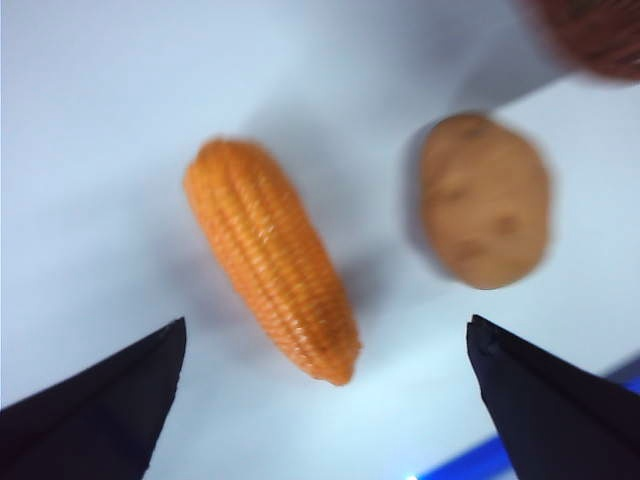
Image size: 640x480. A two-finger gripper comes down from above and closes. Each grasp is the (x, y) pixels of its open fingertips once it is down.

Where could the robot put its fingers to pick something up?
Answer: [[216, 297], [338, 232]]

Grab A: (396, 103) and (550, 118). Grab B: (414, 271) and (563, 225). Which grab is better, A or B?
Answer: B

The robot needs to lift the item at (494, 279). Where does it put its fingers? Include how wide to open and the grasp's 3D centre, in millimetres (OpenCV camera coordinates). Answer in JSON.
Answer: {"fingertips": [[398, 173], [556, 175]], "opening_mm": 88, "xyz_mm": [83, -36, 249]}

